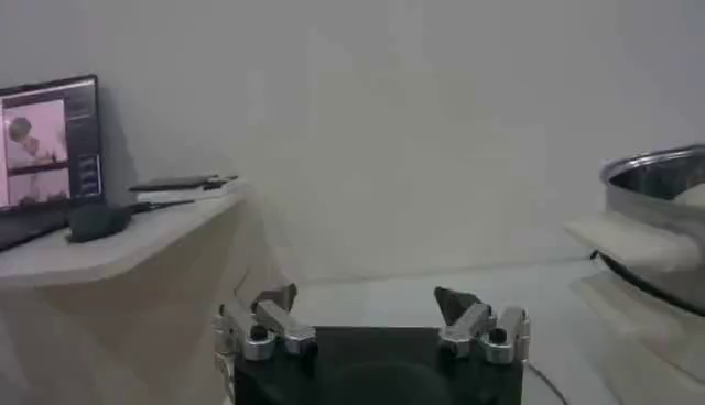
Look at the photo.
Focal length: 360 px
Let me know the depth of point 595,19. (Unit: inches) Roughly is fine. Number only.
22
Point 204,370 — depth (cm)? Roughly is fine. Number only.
82
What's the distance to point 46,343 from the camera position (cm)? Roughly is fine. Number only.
87
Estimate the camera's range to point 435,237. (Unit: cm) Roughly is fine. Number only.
67
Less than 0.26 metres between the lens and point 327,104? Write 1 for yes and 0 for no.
0
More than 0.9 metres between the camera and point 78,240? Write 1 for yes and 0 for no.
0
